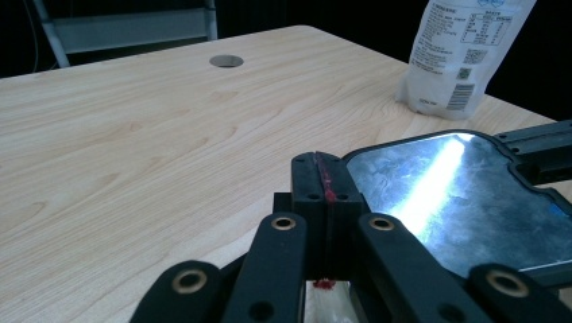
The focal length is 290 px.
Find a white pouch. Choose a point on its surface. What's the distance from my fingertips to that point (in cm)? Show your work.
Where the fingertips would meet: pixel (311, 181), depth ≈ 11.4 cm
White pouch: pixel (470, 28), depth ≈ 29.2 cm
Forward = object depth − fingertip depth = 29.2 − 11.4 = 17.8 cm
Right of the fingertips ≈ 17.5 cm
Down from the fingertips ≈ -14.1 cm
Total distance = √(forward² + right² + down²) = √(17.8² + 17.5² + (-14.1)²) = 28.7 cm
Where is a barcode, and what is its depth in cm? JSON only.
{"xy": [462, 94], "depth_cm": 33.2}
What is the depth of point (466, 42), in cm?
29.9
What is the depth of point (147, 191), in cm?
22.8
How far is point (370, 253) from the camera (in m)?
0.07
